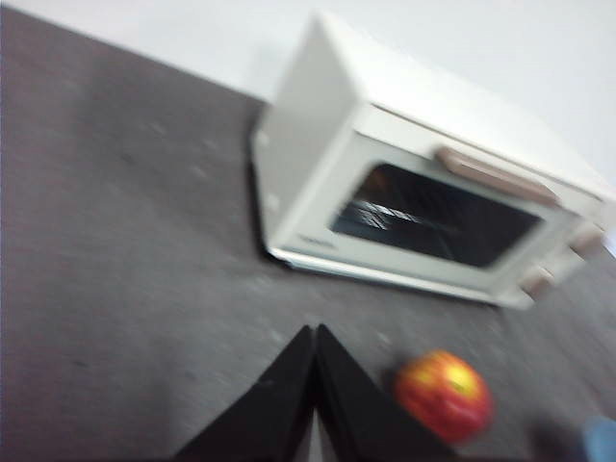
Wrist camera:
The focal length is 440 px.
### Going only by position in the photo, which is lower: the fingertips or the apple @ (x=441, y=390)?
the apple @ (x=441, y=390)

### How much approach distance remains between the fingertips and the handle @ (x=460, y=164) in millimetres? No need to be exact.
234 millimetres

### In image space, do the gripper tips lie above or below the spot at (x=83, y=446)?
above

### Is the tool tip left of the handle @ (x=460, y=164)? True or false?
true

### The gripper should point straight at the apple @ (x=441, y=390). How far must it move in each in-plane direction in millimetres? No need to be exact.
right: 101 millimetres; down: 175 millimetres

